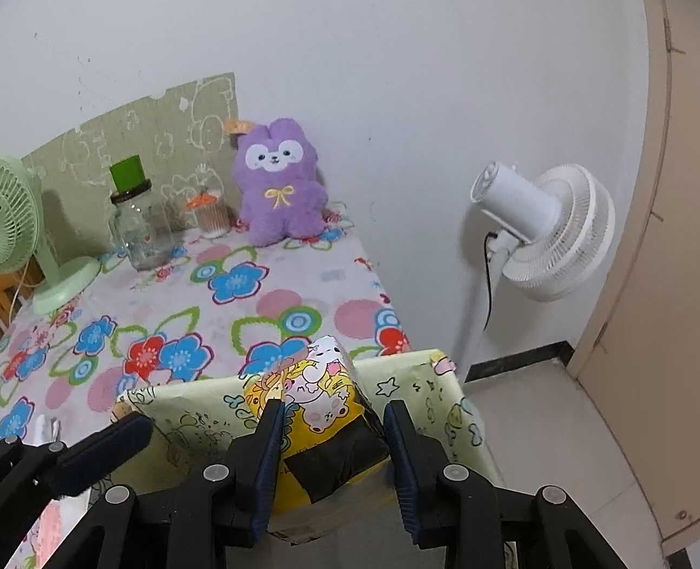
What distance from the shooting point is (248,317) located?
36.1 cm

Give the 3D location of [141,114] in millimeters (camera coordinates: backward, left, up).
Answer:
(-456, 364, 320)

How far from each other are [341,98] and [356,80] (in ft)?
0.146

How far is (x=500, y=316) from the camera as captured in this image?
0.954 meters

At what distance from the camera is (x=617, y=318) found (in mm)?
836

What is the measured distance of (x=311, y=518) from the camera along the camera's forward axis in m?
0.088

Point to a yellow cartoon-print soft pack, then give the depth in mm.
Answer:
[318, 409], 107 mm

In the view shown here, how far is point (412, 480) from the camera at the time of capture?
71mm

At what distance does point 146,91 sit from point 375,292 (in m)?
0.529

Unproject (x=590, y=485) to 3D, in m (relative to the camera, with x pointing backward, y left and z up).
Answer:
(-0.729, -0.810, -0.620)

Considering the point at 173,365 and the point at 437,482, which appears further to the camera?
the point at 173,365

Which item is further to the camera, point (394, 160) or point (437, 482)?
point (394, 160)

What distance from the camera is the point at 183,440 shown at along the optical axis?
17.7 centimetres

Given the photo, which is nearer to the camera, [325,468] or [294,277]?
[325,468]

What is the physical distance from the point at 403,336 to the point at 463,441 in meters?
0.193

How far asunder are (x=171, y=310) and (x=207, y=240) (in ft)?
0.634

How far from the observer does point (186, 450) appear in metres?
0.182

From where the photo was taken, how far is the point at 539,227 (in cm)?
52.6
